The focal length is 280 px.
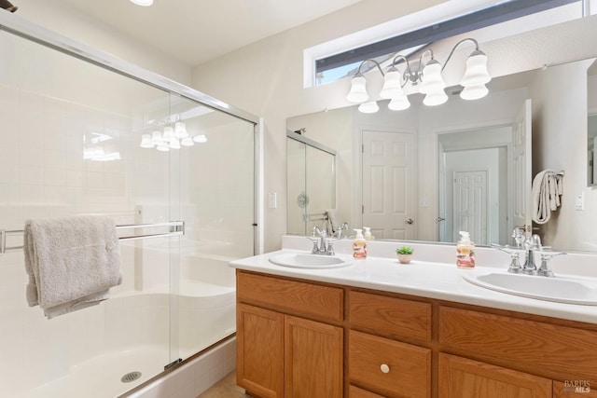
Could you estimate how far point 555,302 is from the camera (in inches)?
37.8

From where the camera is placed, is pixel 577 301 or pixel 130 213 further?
pixel 130 213

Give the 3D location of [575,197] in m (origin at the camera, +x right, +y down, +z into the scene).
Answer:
(1.34, -0.01, 1.37)

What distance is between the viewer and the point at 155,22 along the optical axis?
82.7 inches

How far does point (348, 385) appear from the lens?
1307 mm

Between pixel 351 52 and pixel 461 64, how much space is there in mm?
790

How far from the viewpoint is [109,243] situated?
1312 mm

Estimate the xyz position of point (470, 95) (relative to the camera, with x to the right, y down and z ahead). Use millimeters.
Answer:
(962, -579, 1582)

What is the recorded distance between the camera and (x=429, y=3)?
5.59 feet

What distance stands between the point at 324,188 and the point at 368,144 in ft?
1.46

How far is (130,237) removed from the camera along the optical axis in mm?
1670

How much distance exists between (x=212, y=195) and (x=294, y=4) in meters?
1.46

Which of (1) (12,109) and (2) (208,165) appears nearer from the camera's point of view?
(1) (12,109)

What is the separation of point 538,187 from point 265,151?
5.86ft

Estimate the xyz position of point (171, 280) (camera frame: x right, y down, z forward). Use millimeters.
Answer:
(-885, 564, 1967)

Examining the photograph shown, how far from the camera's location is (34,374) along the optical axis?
1647 mm

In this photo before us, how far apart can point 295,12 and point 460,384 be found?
232 centimetres

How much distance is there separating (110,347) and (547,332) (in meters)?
2.38

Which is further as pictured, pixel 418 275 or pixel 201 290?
pixel 201 290

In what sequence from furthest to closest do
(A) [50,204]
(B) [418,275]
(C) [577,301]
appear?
1. (A) [50,204]
2. (B) [418,275]
3. (C) [577,301]

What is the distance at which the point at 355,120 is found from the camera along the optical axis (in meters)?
1.94

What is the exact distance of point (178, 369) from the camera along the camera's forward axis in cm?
169

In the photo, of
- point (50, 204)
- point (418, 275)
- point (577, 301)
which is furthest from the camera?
point (50, 204)
